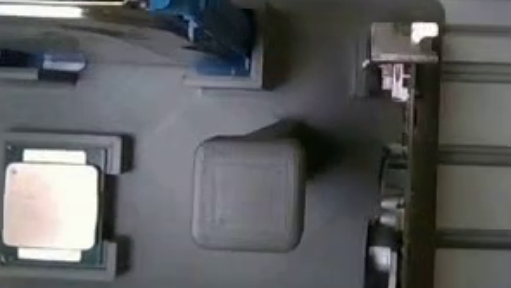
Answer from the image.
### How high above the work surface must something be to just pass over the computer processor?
2.3 centimeters

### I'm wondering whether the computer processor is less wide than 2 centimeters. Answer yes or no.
no

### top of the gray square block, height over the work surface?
14.4 centimeters

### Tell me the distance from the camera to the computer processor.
29.6 centimeters

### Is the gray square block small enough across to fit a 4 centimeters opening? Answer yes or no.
yes

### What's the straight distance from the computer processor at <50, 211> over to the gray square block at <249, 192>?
16.3 centimeters

